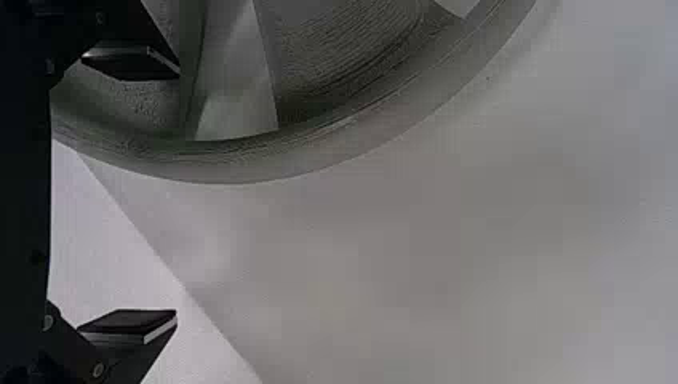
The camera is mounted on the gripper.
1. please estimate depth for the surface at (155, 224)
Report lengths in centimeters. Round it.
Around 17 cm
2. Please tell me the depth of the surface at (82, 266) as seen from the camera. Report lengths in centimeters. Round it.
Around 18 cm
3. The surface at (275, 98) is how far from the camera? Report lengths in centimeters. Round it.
Around 15 cm
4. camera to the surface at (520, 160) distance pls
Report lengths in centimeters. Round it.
Around 15 cm
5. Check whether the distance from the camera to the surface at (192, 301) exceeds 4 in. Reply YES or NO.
YES
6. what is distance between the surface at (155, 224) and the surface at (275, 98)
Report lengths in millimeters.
Around 89 mm
